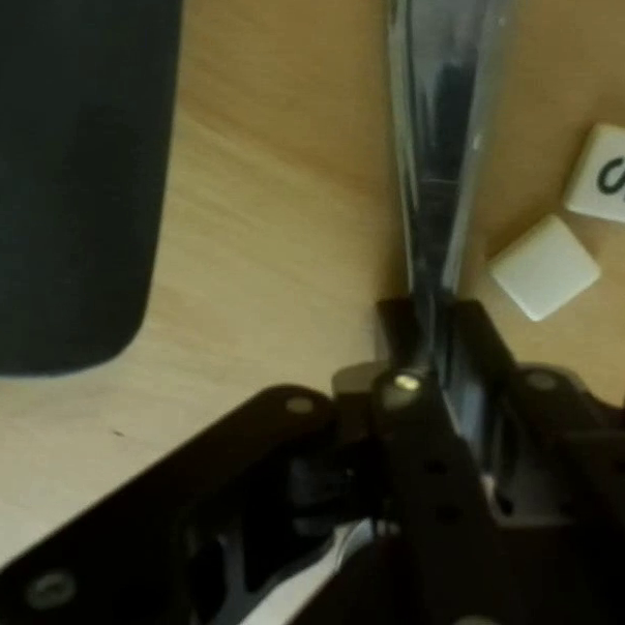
Question: What's the camera depth reading for the blank tile at (x=544, y=269)?
Answer: 164 millimetres

Question: Ignore everything else; how wide is the blank tile at (x=544, y=269)?
Answer: 18 millimetres

